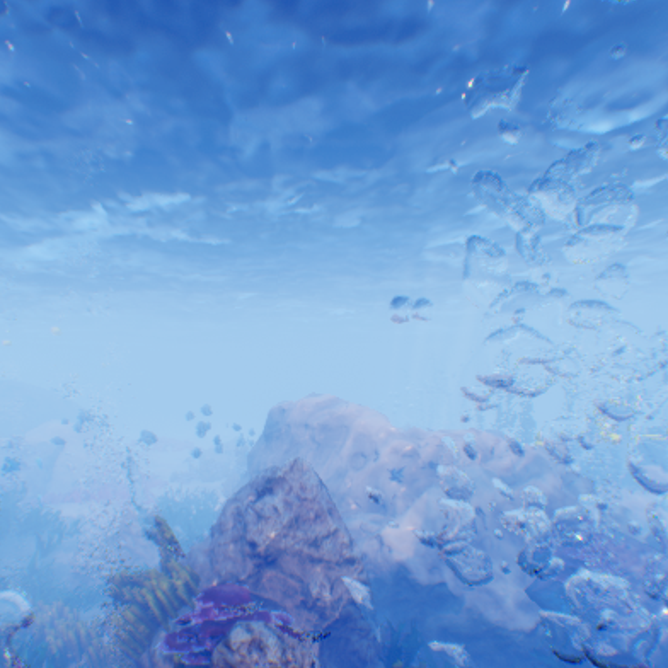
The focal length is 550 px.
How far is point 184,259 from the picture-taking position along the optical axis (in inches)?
1148

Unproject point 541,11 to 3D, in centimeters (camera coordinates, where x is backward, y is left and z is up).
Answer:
(-1067, -366, 570)

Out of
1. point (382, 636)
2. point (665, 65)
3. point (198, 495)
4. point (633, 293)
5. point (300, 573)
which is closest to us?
point (300, 573)

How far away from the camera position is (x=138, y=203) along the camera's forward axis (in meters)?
19.9

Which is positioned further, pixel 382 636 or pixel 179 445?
pixel 179 445

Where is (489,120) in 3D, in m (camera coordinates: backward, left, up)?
(-14.84, -3.92, 5.36)

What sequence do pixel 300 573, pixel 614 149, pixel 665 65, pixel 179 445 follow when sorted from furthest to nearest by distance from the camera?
pixel 179 445 > pixel 614 149 > pixel 665 65 > pixel 300 573

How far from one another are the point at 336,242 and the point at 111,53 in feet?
53.7

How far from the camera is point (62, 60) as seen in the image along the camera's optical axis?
1125cm

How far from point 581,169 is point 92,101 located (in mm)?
14663

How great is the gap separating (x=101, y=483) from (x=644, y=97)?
30.4 metres

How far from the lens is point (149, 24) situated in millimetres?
10348

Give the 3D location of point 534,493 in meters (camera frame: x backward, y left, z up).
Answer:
(-14.65, -5.37, -4.36)

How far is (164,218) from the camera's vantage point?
21.9m

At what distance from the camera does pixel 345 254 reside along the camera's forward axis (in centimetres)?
2948

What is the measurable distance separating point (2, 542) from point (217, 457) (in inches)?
793

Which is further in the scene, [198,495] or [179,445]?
[179,445]

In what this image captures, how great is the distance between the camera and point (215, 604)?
21.6ft

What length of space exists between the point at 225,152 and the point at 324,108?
3.62 meters

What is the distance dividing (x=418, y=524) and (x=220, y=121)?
11.3 m

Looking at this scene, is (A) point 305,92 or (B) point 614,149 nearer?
(A) point 305,92

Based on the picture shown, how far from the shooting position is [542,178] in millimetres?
19281

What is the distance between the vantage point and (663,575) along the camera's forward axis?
12.0m
